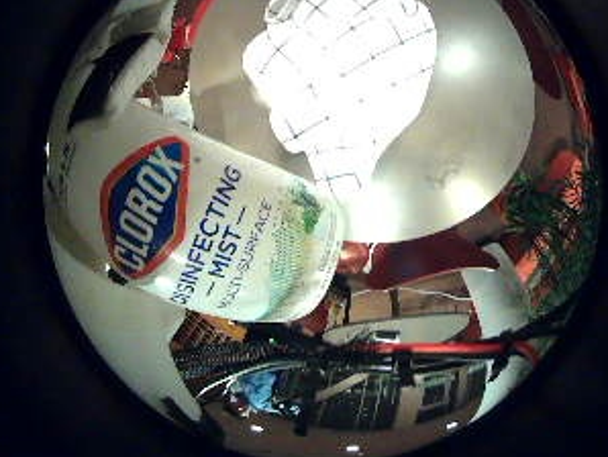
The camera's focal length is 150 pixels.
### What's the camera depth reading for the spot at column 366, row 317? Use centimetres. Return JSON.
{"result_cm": 241.3}

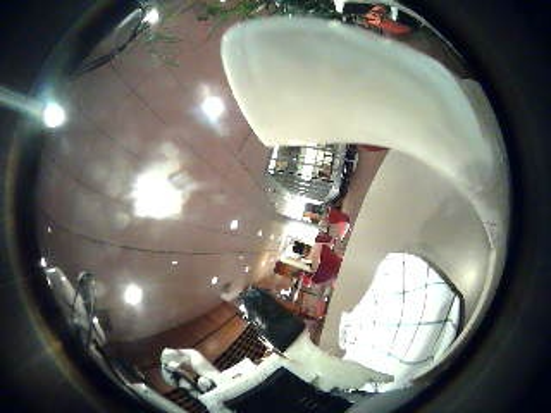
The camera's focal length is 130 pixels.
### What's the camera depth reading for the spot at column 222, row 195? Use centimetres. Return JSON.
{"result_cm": 297.1}

